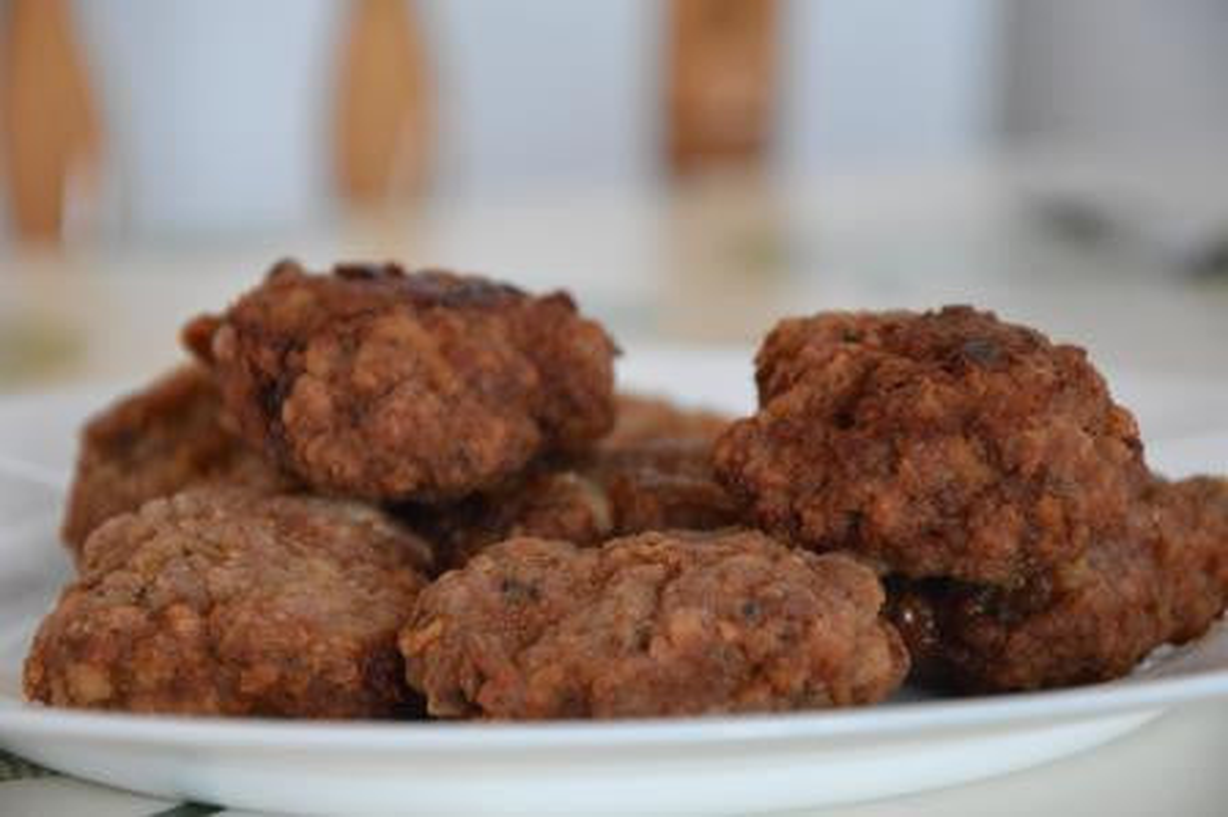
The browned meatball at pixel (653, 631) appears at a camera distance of 39.2 cm.
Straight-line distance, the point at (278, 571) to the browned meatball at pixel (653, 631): 6.6 cm.
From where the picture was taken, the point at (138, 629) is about 41.3 cm away.
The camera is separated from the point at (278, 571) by 43.0 cm.
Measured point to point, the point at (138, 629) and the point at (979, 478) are 12.0 cm apart.
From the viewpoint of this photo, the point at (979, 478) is 42.1 cm away.
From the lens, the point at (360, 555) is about 44.4 cm away.
